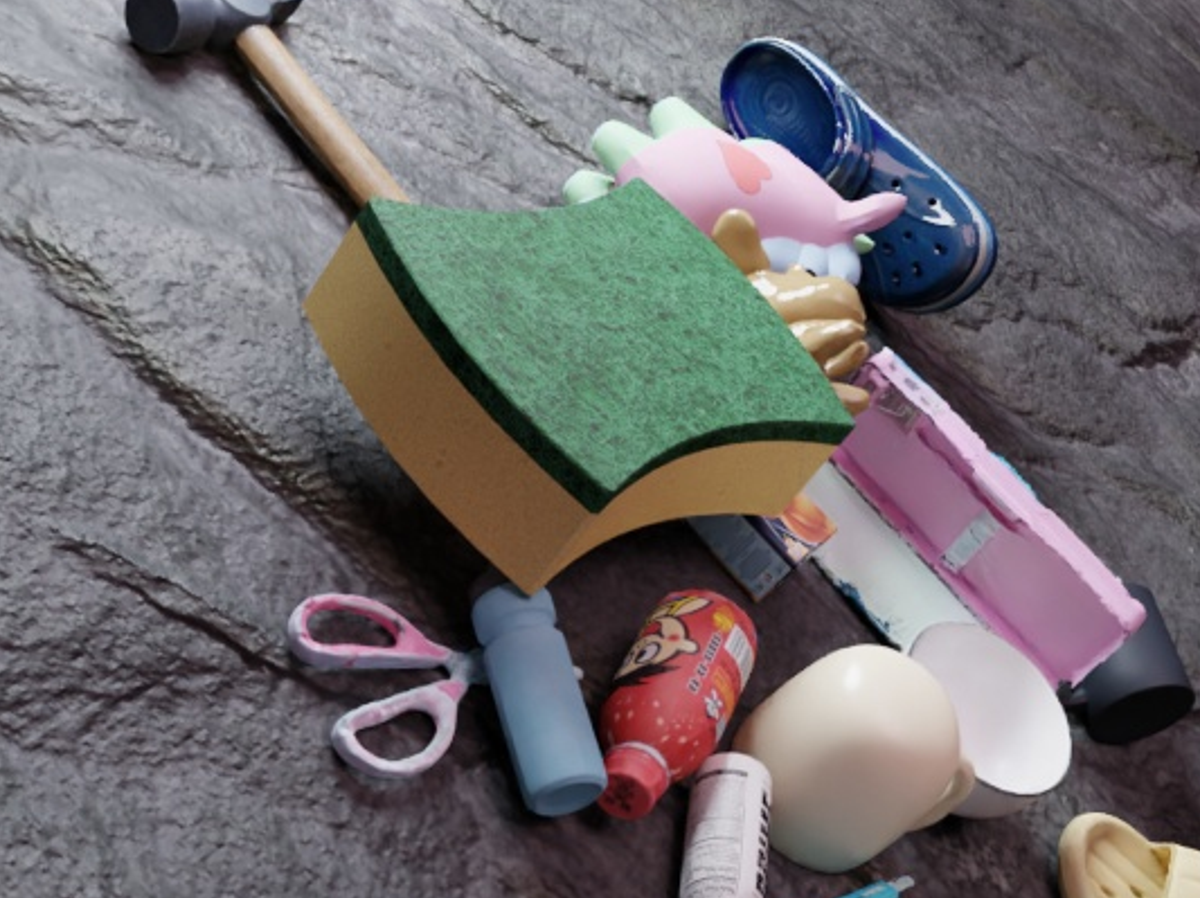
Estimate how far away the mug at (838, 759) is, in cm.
107.4
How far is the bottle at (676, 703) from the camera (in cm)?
102.3
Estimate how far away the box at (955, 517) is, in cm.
123.8
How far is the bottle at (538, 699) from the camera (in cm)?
97.7
